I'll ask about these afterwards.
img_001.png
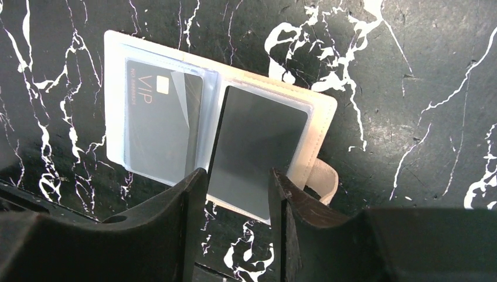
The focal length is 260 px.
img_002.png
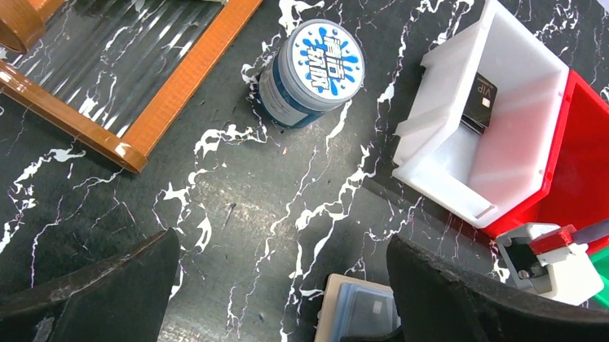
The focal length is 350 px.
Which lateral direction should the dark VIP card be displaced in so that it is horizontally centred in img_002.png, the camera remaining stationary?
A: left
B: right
A

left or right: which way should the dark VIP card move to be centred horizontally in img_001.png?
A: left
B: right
B

